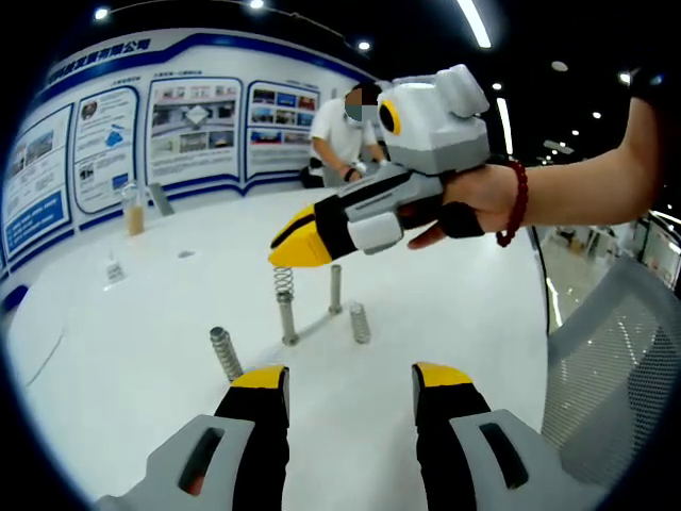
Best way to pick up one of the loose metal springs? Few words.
Grip the sides gently, don't crush it
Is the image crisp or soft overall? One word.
Soft
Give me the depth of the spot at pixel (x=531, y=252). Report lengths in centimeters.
50.2 centimetres.
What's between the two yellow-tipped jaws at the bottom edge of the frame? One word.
Nothing
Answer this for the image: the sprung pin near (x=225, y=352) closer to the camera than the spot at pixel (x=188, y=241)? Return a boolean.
True
